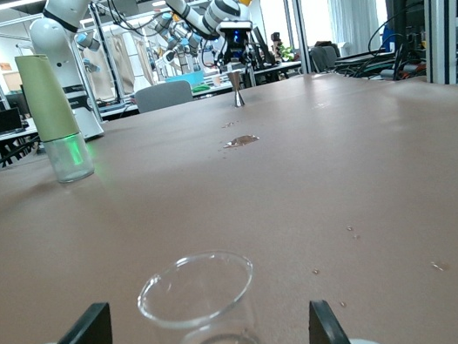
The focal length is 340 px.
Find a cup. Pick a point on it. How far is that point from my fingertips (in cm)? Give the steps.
Where the fingertips would meet: pixel (211, 305), depth ≈ 16.4 cm
Cup: pixel (198, 305), depth ≈ 22.5 cm
Forward = object depth - fingertip depth = 22.5 - 16.4 = 6.1 cm
Right of the fingertips ≈ -1.3 cm
Down from the fingertips ≈ 2.2 cm
Distance = √(forward² + right² + down²) = √(6.1² + (-1.3)² + 2.2²) = 6.6 cm
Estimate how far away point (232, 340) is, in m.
0.190
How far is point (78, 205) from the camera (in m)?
0.494
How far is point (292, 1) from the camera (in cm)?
168.9
